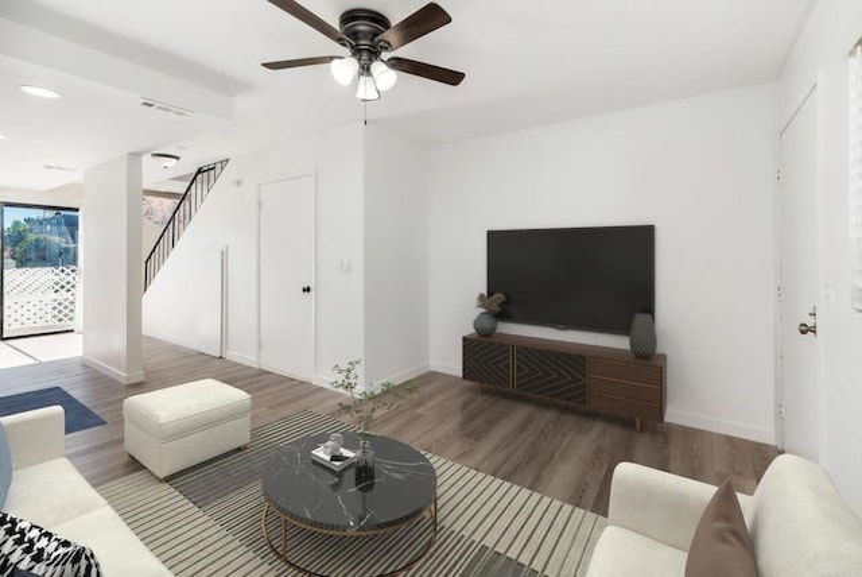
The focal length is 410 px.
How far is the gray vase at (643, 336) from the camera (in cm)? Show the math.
Edges: (643, 313), (643, 358)
Real span: about 35.8 cm
Span in the image = 358 - 313 = 45 px
Depth = focal length * real span / span in the image = 410 * 35.8 / 45 = 326.2 cm
